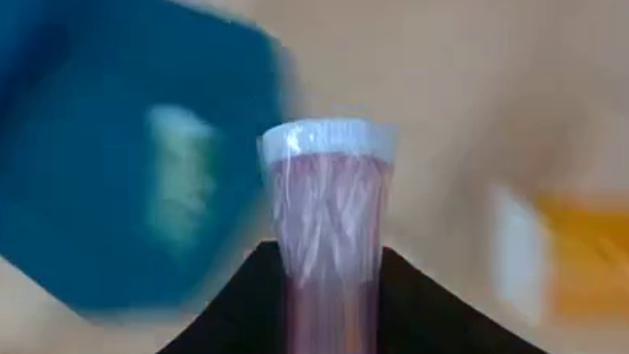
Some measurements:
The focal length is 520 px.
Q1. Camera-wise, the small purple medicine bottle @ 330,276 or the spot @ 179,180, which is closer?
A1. The small purple medicine bottle.

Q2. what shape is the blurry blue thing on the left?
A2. It's a broad shape with straight edges and angled corners, partly cut off by the frame.

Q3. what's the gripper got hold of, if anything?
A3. a pinkish bottle or tube with a white top

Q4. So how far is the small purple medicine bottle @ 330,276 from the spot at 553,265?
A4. Around 153mm.

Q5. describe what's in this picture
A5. A black gripper holds a pinkish, white-topped container in shiny clear wrap over a blurry beige surface, with a big blue object on the left and an orange and white one on the right.

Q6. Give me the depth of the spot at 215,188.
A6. Around 251mm.

